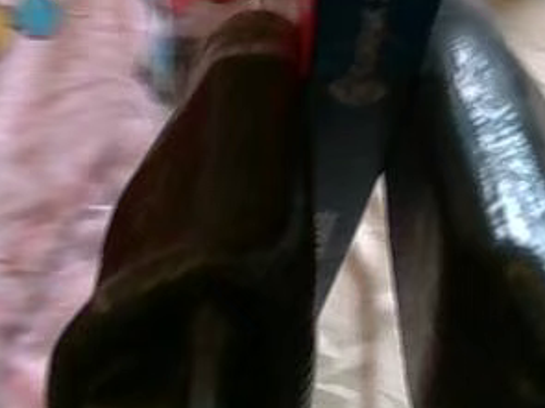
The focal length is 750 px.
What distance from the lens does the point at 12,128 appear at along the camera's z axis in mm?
418

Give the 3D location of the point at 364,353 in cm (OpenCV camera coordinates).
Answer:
(4.6, 7.3, 37.6)

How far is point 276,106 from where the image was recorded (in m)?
0.07

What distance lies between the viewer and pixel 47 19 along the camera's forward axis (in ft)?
1.47

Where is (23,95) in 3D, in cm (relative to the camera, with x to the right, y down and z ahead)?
(-14.2, -6.3, 42.7)

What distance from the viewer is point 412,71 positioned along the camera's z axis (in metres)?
0.07

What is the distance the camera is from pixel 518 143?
6.3cm

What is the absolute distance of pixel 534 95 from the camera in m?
0.07

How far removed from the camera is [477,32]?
71 mm

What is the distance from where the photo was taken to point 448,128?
6.5cm

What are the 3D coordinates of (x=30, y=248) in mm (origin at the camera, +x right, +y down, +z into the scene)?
(-125, 22, 396)

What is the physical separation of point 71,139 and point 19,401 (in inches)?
5.32

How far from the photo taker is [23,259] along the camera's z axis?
0.39m
